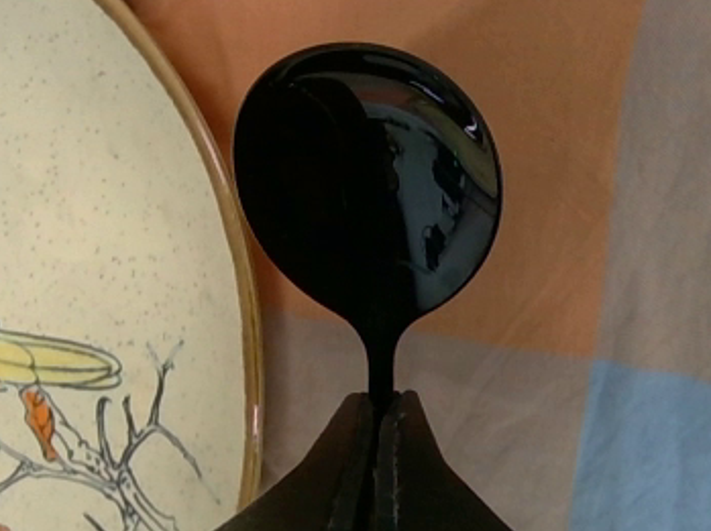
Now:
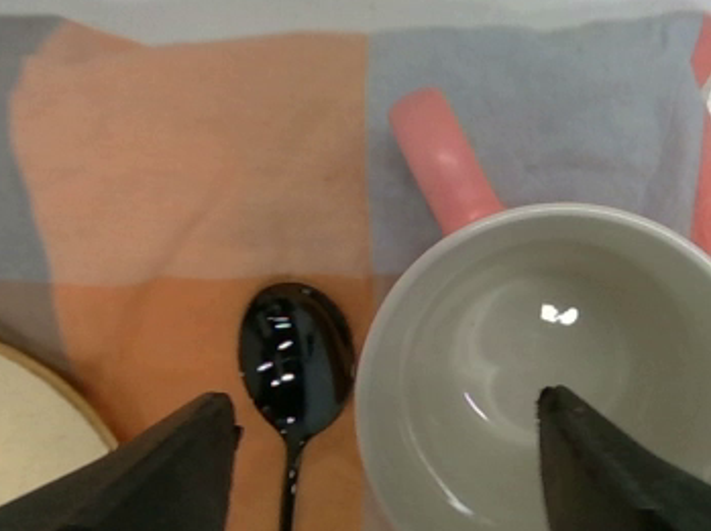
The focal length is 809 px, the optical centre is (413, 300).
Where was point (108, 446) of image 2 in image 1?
[166, 89]
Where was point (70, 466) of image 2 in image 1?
[116, 129]
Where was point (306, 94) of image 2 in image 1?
out of view
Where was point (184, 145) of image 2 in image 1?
out of view
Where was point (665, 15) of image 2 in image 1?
out of view
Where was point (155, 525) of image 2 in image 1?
on the gripper
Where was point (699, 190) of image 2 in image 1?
out of view
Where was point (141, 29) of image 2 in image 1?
out of view
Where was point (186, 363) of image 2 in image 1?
out of view
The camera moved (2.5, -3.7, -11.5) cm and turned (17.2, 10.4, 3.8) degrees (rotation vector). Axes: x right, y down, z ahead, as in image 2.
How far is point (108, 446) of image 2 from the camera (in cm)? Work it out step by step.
Match in image 1: (166, 89)
Lens distortion: small
With the camera's turn undone = (166, 89) rotated by (-17.2, -10.4, -3.8) degrees = (-2, 353)
Shift in x = -2 - 108 = -110 px
Pixels from centre = -2 - 413 = -415 px
Depth = (focal length · move right - pixels from centre · move ahead) / shift = (809 · 2.5 - (-415) · (-11.5)) / (-110) = (2022.5 - 4772.5) / (-110) = -2750 / (-110) = 25.0 cm
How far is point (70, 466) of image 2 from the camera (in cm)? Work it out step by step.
Match in image 1: (116, 129)
Lens distortion: small
With the camera's turn undone = (116, 129) rotated by (-17.2, -10.4, -3.8) degrees = (-63, 398)
Shift in x = -63 - 70 = -133 px
Pixels from centre = -63 - 413 = -476 px
Depth = (focal length · move right - pixels from centre · move ahead) / shift = (809 · 2.5 - (-476) · (-11.5)) / (-133) = (2022.5 - 5474) / (-133) = -3451.5 / (-133) = 26.0 cm
